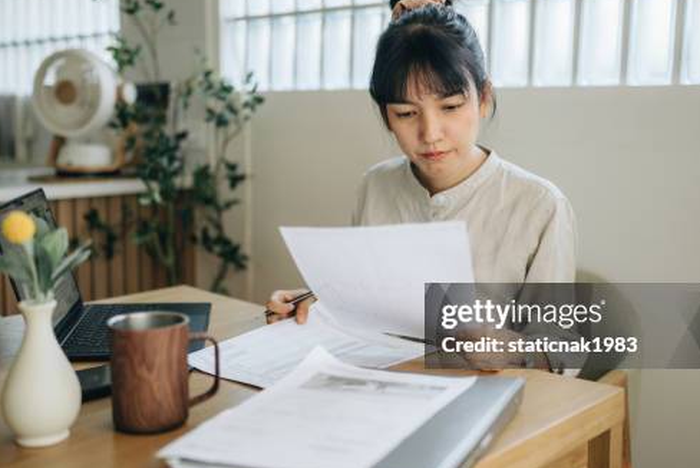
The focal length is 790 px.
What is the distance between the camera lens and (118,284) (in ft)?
10.2

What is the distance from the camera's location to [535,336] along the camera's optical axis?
1236mm

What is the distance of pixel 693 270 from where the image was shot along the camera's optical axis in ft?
5.92

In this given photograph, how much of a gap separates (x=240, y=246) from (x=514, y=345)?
80.0 inches

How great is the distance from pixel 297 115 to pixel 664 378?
1.50 metres

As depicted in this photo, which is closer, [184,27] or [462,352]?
[462,352]

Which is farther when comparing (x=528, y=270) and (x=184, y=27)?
(x=184, y=27)

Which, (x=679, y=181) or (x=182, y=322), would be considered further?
(x=679, y=181)

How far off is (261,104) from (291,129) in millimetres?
177

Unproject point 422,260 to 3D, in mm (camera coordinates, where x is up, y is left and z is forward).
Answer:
(-35, -95, 1033)

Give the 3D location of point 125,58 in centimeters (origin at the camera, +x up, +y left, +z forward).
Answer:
(71, 91, 317)

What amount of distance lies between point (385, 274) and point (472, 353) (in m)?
0.18

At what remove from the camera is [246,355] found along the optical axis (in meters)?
1.19

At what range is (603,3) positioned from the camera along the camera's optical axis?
1.95m

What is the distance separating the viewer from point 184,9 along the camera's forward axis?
3.18m

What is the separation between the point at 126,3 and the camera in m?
3.07

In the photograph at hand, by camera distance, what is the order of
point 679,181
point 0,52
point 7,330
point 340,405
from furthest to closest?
point 0,52, point 679,181, point 7,330, point 340,405

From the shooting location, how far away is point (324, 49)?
2.71 meters

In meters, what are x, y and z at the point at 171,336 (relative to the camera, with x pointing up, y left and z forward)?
(-0.11, 0.20, 0.87)

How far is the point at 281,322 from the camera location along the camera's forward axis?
4.44ft

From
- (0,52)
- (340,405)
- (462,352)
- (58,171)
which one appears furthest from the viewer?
(0,52)

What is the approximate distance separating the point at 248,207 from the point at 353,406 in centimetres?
227

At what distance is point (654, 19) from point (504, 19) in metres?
0.43
